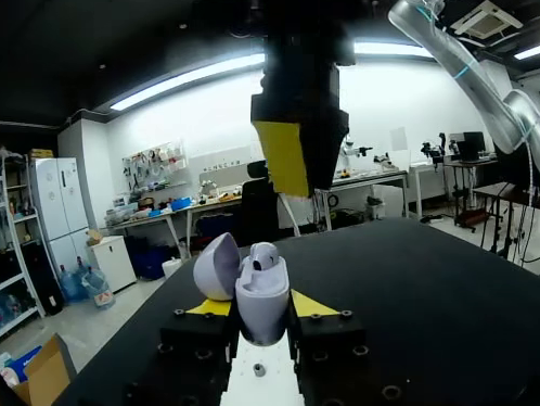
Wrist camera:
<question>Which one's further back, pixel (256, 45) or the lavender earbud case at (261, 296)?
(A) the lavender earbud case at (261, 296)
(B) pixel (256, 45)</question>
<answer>(B)</answer>
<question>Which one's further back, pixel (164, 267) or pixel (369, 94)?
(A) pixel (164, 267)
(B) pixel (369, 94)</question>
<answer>(B)</answer>
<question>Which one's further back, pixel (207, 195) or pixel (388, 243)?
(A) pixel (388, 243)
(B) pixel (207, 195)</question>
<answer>(B)</answer>
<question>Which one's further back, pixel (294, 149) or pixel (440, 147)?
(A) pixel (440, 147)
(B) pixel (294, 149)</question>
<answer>(A)</answer>
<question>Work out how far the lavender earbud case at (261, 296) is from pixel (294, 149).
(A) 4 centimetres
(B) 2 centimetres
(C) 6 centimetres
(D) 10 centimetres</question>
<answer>(C)</answer>
